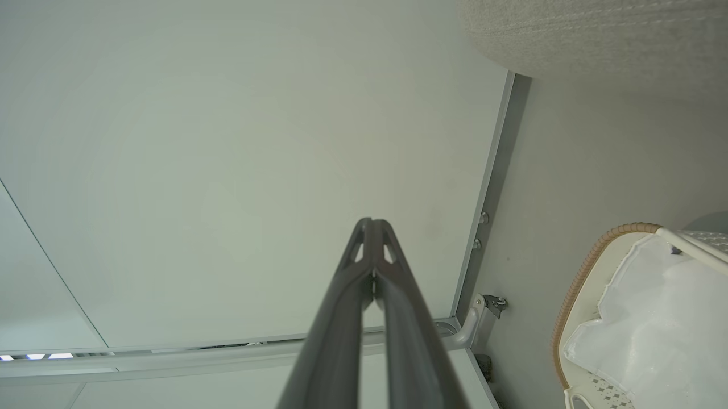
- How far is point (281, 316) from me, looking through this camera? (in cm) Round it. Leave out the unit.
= 90
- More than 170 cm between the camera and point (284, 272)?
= no
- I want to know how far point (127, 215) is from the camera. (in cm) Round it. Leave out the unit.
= 67
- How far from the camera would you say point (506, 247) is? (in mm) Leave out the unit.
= 781
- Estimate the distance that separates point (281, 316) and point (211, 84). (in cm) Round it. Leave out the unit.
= 69
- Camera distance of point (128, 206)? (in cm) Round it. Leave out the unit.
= 66
